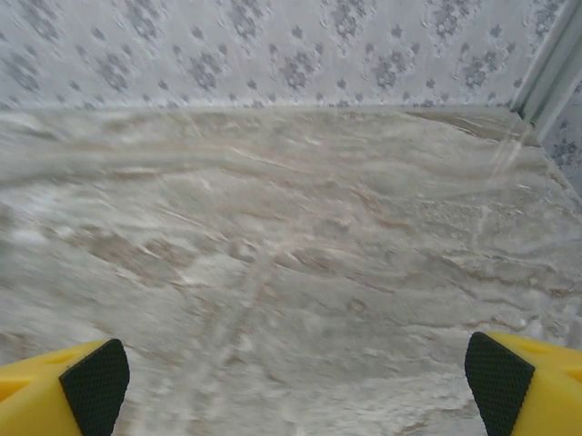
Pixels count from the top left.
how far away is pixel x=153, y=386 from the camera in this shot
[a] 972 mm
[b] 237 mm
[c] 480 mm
b
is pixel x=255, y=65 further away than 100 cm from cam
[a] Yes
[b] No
b
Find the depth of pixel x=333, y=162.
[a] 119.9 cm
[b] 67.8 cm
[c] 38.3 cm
c
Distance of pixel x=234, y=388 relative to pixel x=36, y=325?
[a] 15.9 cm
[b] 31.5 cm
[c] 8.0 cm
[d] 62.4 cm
a
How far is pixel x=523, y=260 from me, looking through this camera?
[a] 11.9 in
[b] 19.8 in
a
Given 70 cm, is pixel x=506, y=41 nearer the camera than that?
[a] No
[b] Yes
b
